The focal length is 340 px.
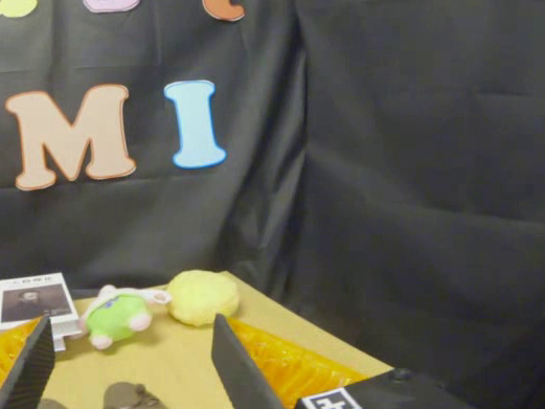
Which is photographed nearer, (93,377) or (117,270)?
(93,377)

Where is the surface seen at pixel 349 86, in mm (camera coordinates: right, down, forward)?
(295, -444, 1108)

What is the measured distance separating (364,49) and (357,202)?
57.7 cm

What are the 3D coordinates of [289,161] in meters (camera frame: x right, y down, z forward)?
(0.067, -0.178, 1.272)

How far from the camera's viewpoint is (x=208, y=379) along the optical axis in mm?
554

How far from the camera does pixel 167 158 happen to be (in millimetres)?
1077

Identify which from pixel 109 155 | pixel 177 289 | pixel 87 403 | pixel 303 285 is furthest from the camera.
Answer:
pixel 303 285

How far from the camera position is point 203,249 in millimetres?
1127

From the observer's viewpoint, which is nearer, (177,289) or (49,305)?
(49,305)

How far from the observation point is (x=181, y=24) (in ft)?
3.429

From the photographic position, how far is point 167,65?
1039 millimetres

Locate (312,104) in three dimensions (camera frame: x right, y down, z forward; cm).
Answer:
(17.0, -41.8, 124.5)

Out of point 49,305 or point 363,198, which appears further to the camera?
point 363,198

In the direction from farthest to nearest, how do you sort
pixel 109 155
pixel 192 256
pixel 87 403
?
pixel 192 256, pixel 109 155, pixel 87 403

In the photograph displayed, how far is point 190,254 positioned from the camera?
3.637 ft

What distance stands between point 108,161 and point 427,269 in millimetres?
1057

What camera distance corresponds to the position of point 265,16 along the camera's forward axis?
118.3 cm

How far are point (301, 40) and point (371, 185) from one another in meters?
0.693

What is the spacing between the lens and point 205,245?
112.9 cm

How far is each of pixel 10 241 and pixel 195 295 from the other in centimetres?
63.7

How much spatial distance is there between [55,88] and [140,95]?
0.280 meters

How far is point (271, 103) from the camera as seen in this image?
1193 millimetres

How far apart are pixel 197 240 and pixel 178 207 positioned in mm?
139
